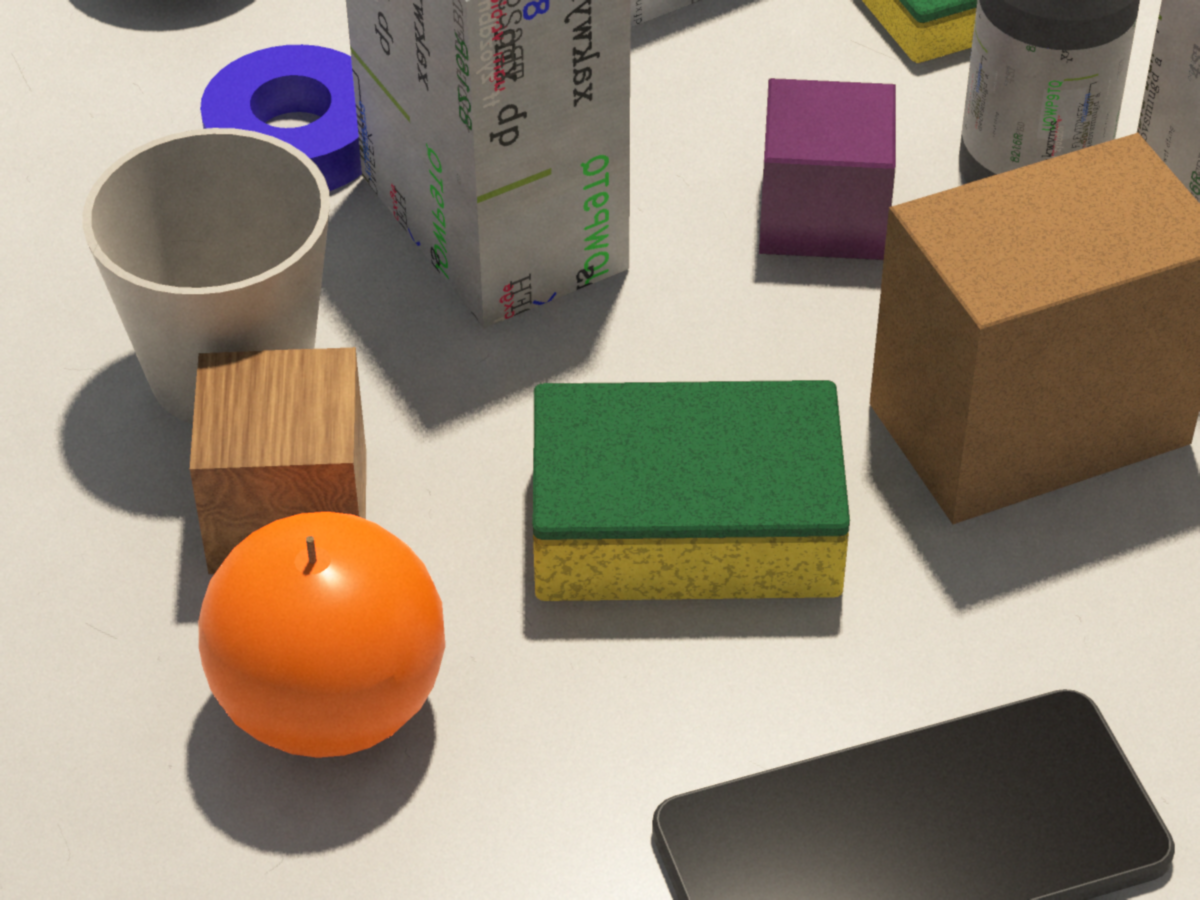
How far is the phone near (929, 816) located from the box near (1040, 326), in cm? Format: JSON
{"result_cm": 16.1}
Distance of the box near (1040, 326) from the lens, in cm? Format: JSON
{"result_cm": 84.8}
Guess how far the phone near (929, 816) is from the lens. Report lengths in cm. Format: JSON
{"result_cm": 81.5}
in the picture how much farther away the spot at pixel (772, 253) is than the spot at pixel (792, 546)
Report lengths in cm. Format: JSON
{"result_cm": 13.4}
